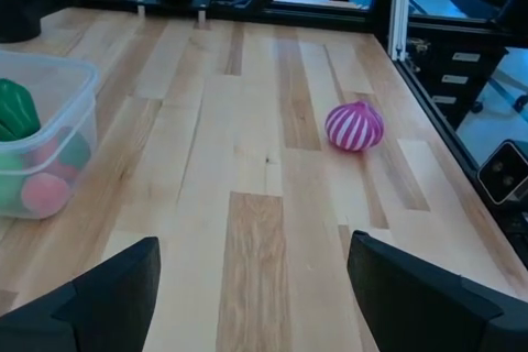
Question: What is the Euclidean distance from the gripper fingertips to the ball at (353, 120)?
Answer: about 27.9 cm

